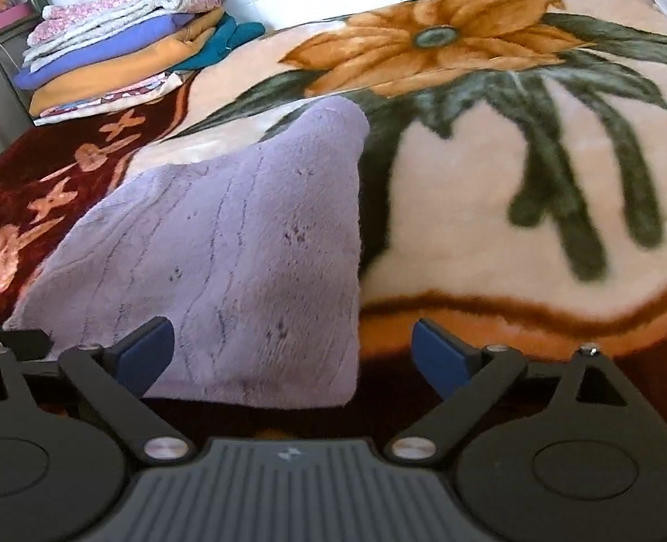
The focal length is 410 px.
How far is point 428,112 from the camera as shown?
14.54 inches

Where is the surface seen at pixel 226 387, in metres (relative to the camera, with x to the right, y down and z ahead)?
(-0.051, 0.058, 0.195)

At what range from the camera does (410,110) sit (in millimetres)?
380

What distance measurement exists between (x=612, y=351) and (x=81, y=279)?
325mm

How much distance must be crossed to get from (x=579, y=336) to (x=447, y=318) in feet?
0.257

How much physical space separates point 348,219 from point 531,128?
0.193 m

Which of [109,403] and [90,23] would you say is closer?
[109,403]

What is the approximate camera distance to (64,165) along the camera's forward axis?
59.0 cm

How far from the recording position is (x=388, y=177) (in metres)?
0.317

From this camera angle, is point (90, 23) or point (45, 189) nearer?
point (45, 189)

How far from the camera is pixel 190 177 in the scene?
31.9 cm

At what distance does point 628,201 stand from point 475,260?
12.5cm

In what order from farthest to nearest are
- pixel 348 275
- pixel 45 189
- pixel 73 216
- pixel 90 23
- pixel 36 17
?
1. pixel 36 17
2. pixel 90 23
3. pixel 45 189
4. pixel 73 216
5. pixel 348 275

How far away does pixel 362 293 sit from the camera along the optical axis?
25.5cm

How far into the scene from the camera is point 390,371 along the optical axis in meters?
0.218

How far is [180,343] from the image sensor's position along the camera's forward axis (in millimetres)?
197

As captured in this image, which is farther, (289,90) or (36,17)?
(36,17)

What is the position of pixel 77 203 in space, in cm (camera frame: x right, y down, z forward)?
(-34.2, -8.4, 48.1)

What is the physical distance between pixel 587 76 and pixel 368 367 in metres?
0.359

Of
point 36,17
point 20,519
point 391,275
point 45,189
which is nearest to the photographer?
point 20,519

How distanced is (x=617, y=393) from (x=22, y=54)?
1189mm

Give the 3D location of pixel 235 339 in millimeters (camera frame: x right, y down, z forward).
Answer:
(-44, 32, 186)

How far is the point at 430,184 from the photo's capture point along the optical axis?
297mm
